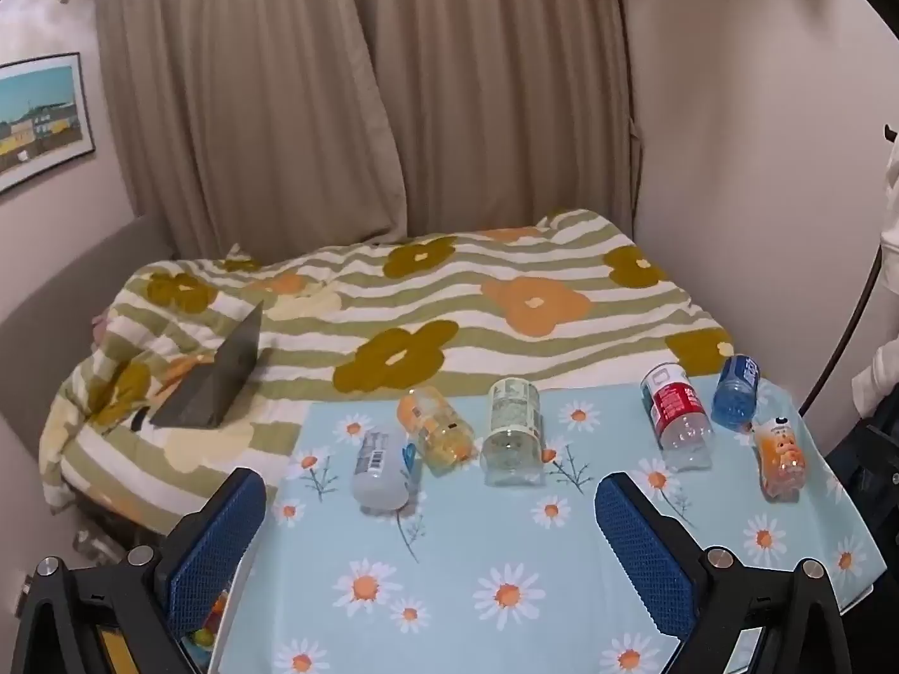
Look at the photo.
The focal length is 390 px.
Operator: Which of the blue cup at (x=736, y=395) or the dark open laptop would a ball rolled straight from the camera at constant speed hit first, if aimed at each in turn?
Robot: the blue cup
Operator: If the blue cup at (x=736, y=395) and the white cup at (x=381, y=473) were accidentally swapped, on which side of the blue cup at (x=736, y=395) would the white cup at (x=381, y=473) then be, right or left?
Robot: right
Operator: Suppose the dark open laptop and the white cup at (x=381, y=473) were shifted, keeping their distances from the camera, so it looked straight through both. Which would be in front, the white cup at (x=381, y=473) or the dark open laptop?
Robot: the white cup
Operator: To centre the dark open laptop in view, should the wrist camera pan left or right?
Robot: left
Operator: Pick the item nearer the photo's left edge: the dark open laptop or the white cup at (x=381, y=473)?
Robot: the dark open laptop
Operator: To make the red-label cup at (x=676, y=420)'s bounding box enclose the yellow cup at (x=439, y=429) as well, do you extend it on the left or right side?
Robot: left
